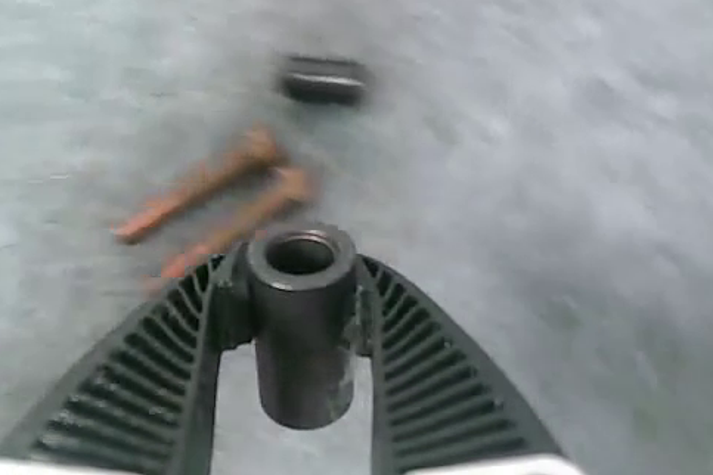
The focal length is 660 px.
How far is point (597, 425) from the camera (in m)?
0.219
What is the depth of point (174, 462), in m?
0.080
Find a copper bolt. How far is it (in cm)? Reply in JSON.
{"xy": [259, 151], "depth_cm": 26.0}
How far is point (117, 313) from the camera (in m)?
0.253
